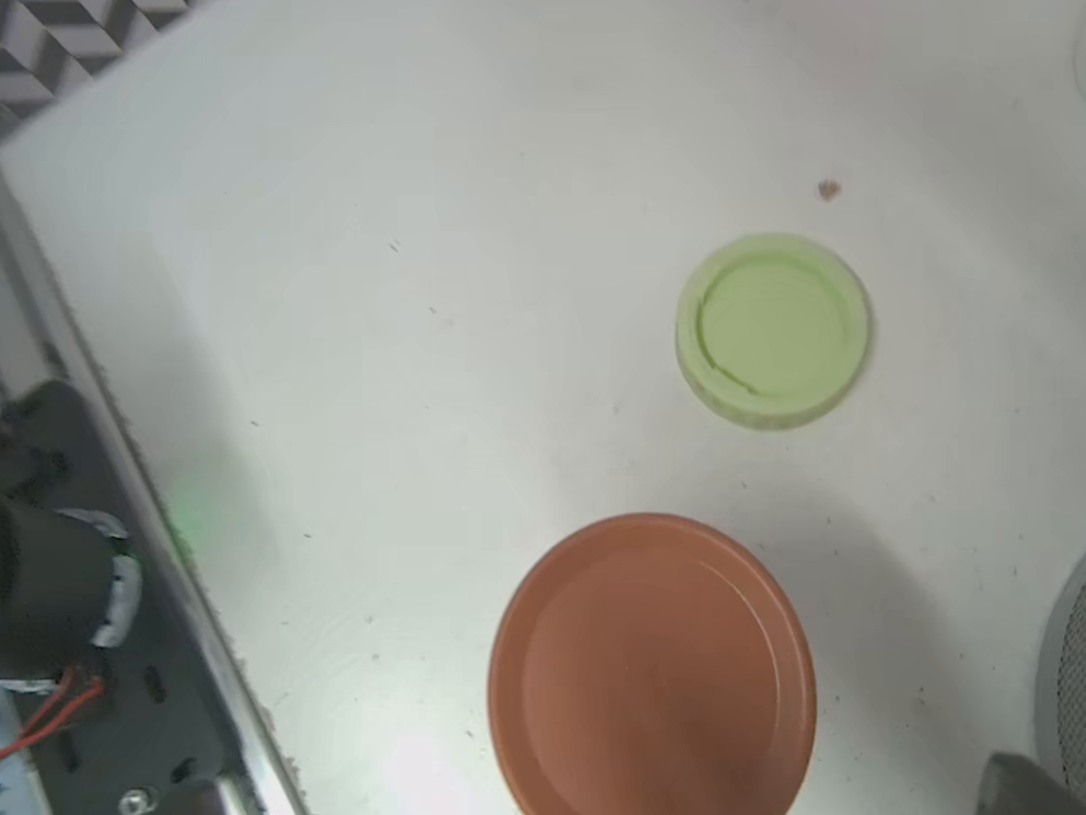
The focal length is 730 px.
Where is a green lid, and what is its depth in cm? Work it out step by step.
Position in the image: (776, 323)
Edge pixels: (773, 234), (773, 428)
Size in pixels = 428 - 234 = 194 px
Physical size ≈ 8.5 cm
Depth = focal length · physical size / size in pixels = 730 · 8.5 / 194 = 32.0 cm
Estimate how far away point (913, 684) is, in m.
0.27
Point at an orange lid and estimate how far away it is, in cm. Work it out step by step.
Position in the image: (608, 707)
Edge pixels: (488, 700), (815, 700)
Size in pixels = 815 - 488 = 327 px
Physical size ≈ 8.2 cm
Depth = focal length · physical size / size in pixels = 730 · 8.2 / 327 = 18.3 cm
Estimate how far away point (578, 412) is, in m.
0.32
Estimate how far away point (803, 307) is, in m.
0.32
